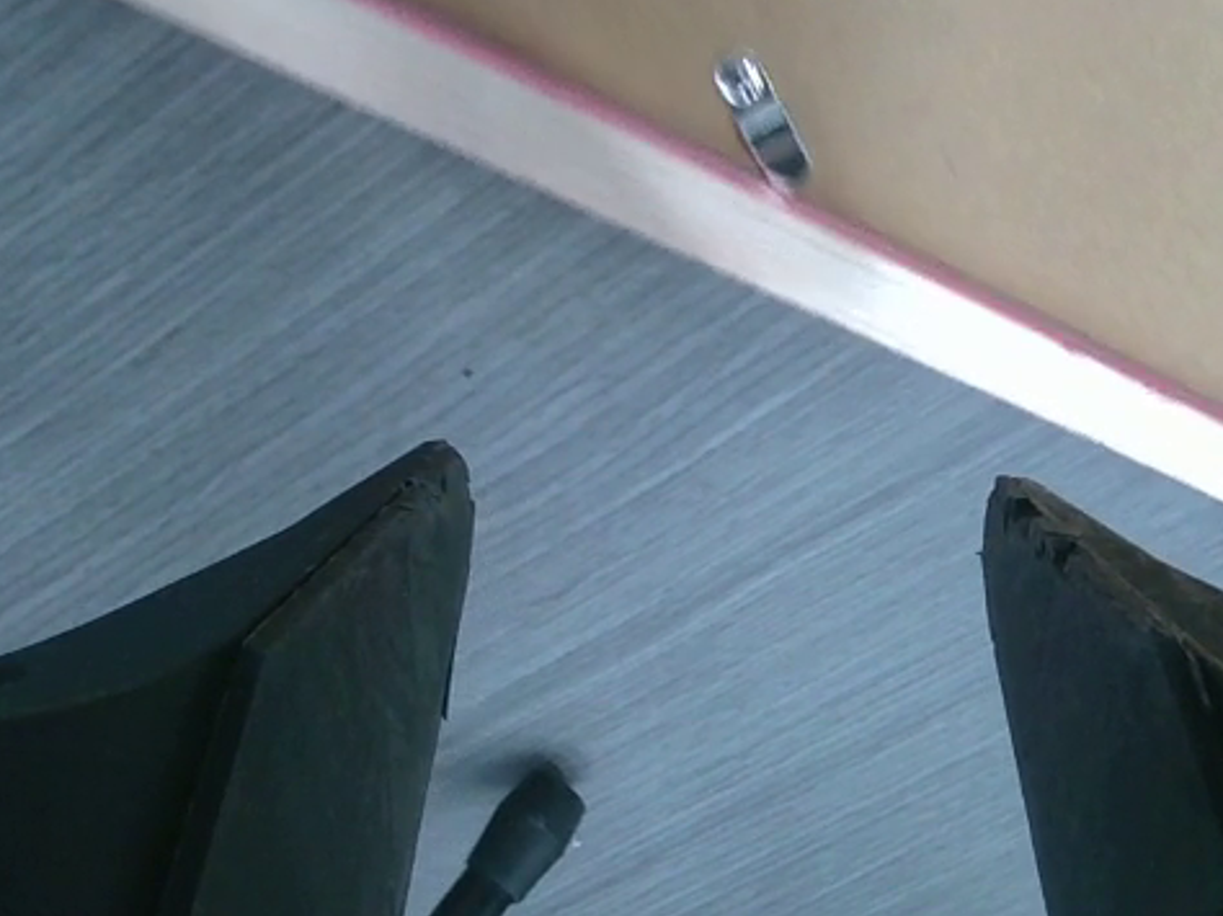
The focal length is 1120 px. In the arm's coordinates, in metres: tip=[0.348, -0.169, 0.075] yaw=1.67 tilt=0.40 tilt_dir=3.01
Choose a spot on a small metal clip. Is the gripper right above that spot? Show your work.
Small metal clip: pixel (741, 78)
Where the gripper would land: (702, 293)
Offset right in the picture ≈ 0.007 m
Offset up in the picture ≈ 0.040 m
Picture right, in the arm's axes = (cos(yaw), sin(yaw)) = (cos(1.67), sin(1.67)) = (-0.099, 0.995)
Picture up, in the arm's axes = (-sin(yaw), cos(yaw)) = (-0.995, -0.099)
Move = offset right * picture right + offset up * picture up = 0.007 * (-0.099, 0.995) + 0.040 * (-0.995, -0.099) = (-0.040, 0.003) m
Target = tip + move = (0.348, -0.169) + (-0.040, 0.003) = (0.308, -0.166) m
Distance to move = sqrt((-0.040)^2 + 0.003^2) = 0.040 m
Lined up (within 0.02 m)? 0.040 >= 0.02, so no
